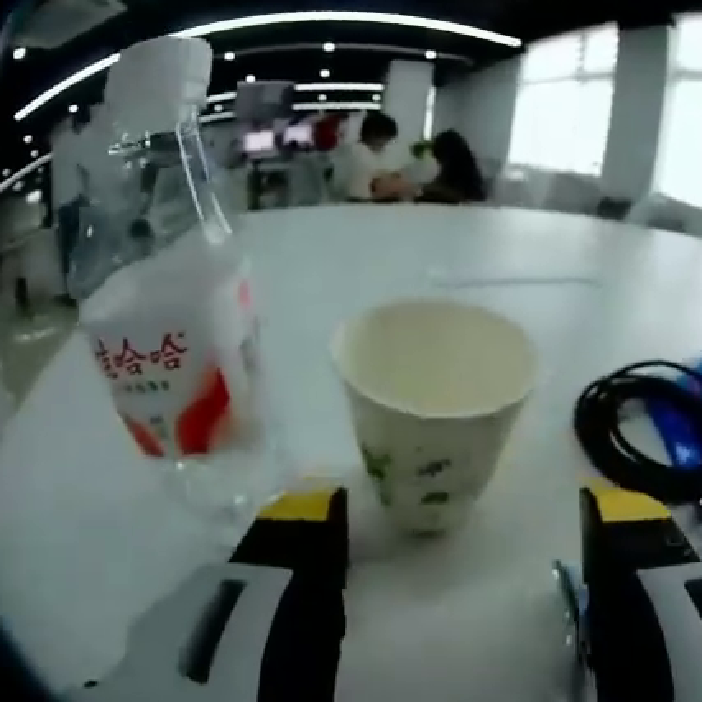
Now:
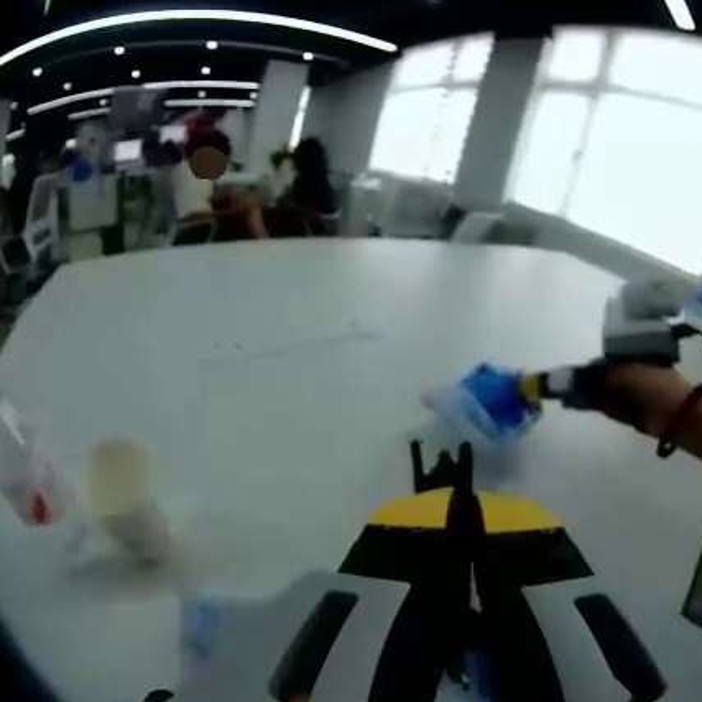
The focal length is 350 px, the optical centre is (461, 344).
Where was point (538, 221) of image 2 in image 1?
[684, 212]
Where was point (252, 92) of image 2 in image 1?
[375, 94]
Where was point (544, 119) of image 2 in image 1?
[682, 109]
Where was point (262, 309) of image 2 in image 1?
[487, 251]
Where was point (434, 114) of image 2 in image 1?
[572, 106]
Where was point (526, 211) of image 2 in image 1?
[673, 203]
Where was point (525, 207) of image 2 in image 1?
[671, 199]
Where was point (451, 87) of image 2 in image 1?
[584, 79]
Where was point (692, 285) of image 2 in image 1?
out of view
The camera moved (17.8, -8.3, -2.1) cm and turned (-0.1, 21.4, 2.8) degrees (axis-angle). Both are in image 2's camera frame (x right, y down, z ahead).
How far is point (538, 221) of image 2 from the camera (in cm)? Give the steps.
Match in image 1: (684, 212)
Lens distortion: too large to triangulate
Depth by eye ~ 270.4 cm
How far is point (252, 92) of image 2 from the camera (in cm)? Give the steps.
Match in image 1: (375, 94)
Lens distortion: too large to triangulate
Depth by eye ~ 371.7 cm
